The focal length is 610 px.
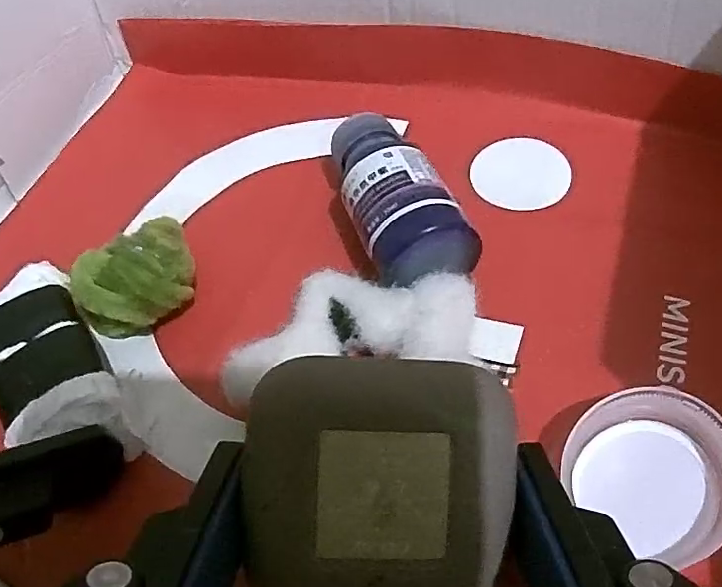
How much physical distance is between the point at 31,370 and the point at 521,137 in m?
0.162

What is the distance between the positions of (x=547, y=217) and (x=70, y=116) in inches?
7.78

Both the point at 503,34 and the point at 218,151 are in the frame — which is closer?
the point at 503,34

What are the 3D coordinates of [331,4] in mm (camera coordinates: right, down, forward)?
(-11, -104, 203)

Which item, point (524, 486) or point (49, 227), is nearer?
point (524, 486)

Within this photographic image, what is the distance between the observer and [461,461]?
0.100 metres

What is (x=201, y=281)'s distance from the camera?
0.176 m

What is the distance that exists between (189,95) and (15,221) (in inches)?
3.41

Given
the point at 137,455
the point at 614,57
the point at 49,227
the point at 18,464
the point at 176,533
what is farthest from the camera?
the point at 49,227

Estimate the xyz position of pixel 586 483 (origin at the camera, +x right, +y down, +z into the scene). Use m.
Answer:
(0.047, 0.040, 0.119)

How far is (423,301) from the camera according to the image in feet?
0.476

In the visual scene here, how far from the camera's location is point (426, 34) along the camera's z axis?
19.7cm

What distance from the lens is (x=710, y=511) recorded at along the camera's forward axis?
0.354 feet

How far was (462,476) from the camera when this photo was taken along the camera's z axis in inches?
3.89

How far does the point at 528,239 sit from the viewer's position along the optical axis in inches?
6.68

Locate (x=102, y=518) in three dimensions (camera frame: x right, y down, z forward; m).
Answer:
(-0.063, 0.054, 0.132)

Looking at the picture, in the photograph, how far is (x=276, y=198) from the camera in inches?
7.62

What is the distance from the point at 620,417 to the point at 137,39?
23.8 centimetres

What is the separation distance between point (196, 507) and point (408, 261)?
7.9 cm

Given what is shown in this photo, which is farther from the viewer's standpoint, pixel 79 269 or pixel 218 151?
pixel 218 151

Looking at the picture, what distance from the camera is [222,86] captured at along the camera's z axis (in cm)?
23.6

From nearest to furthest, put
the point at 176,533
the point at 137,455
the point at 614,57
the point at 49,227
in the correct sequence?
1. the point at 176,533
2. the point at 137,455
3. the point at 614,57
4. the point at 49,227

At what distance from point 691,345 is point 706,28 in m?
0.097
